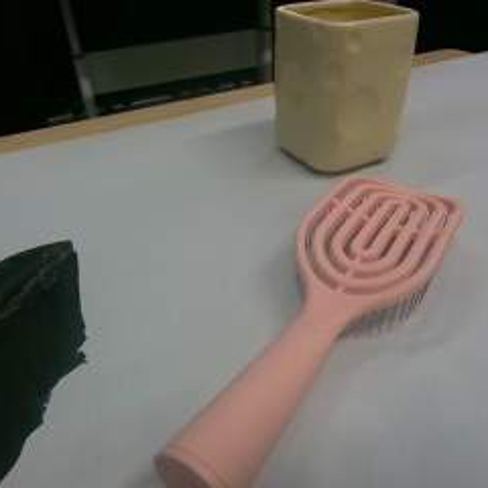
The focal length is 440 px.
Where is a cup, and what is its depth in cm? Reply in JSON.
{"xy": [344, 41], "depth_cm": 28.4}
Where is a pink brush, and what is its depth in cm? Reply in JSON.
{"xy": [375, 234], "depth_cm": 23.8}
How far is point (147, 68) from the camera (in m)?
1.67
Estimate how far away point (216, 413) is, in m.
0.15
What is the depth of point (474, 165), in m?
0.36
